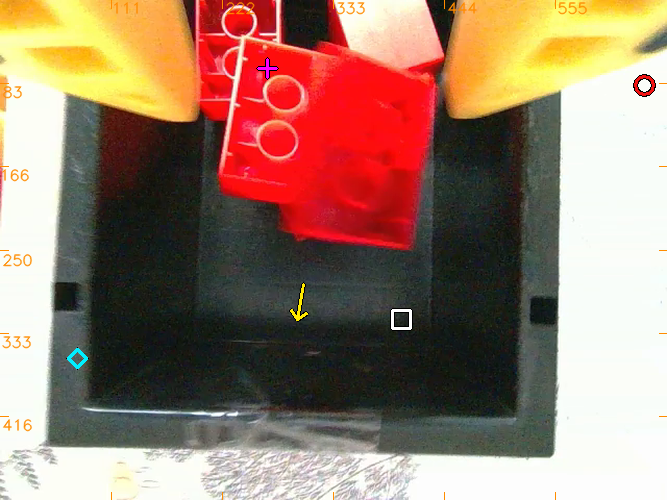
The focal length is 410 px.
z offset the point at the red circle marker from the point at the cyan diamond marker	3.4in.
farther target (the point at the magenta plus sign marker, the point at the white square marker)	The point at the white square marker.
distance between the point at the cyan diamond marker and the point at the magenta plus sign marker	3.6in.
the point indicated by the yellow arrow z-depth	6.7in.
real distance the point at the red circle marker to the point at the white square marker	5.9in.
